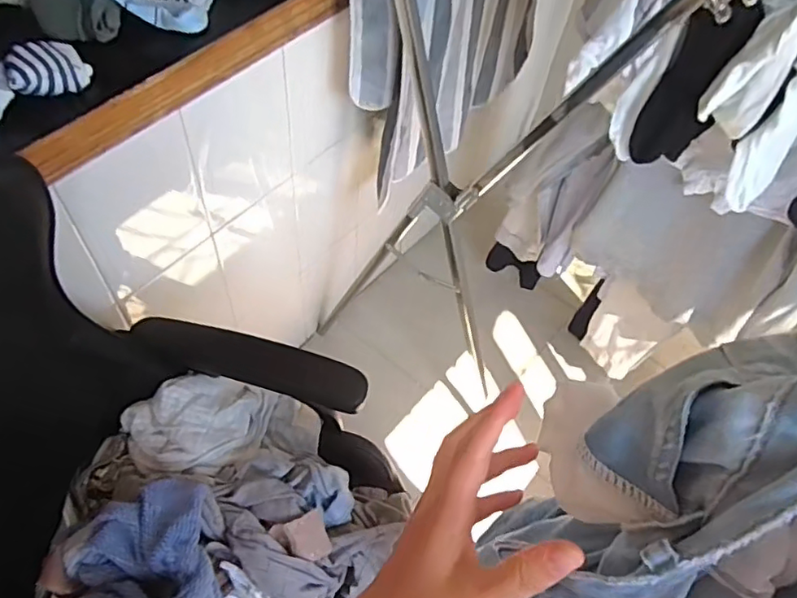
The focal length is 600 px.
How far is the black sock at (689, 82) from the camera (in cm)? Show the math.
Edges: (737, 0), (649, 164)
Actual size ≈ 24.4 cm
Size in pixels = sqrt((737 - 649)^2 + (164 - 0)^2) = 186 px
Distance = focal length * actual size / size in pixels = 600 * 24.4 / 186 = 78.7 cm
